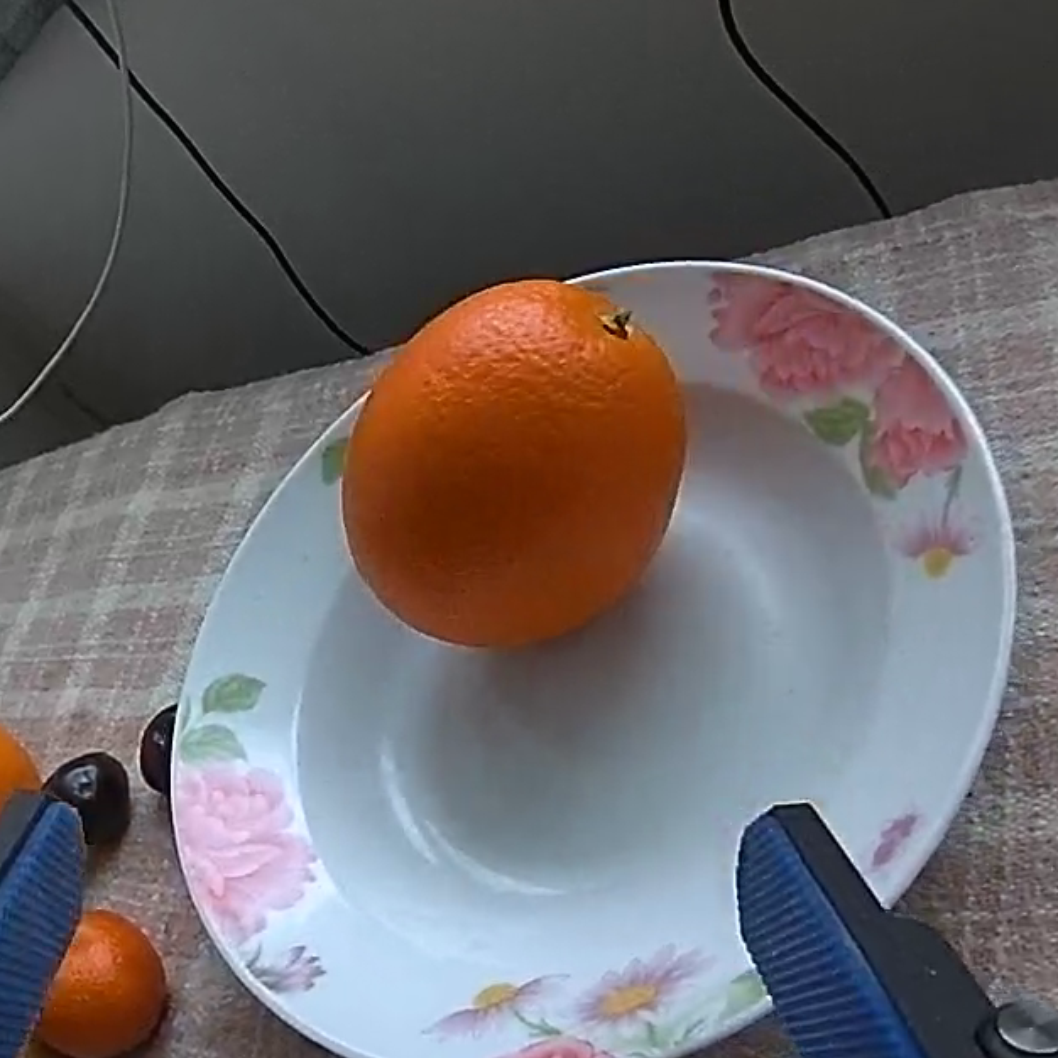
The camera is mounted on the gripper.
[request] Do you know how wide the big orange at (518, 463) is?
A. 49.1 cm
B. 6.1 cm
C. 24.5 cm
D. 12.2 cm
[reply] B
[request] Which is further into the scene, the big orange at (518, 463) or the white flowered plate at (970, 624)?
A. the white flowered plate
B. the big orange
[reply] B
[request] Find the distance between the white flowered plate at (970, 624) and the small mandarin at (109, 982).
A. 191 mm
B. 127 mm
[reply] A
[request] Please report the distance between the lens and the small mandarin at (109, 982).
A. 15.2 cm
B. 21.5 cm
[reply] B
